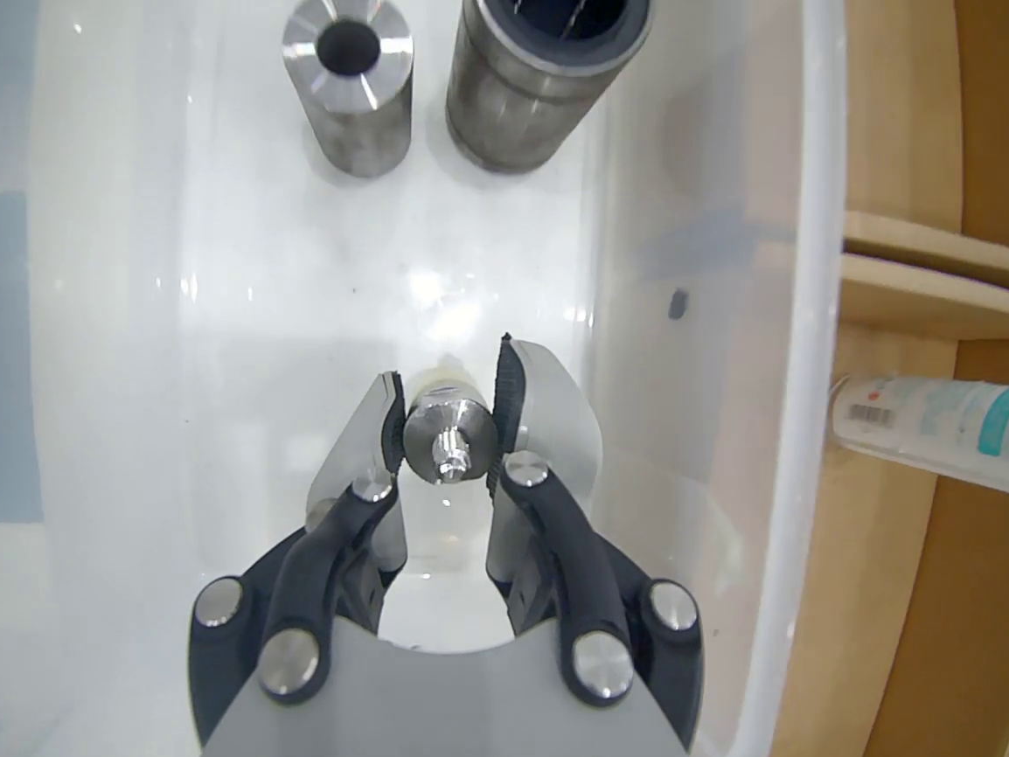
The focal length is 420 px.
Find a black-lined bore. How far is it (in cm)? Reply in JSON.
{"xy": [545, 45], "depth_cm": 10.5}
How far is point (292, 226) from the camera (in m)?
0.17
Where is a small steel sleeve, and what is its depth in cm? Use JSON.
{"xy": [350, 97], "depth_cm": 11.9}
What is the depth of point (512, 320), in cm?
18.3
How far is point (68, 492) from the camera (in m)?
0.17
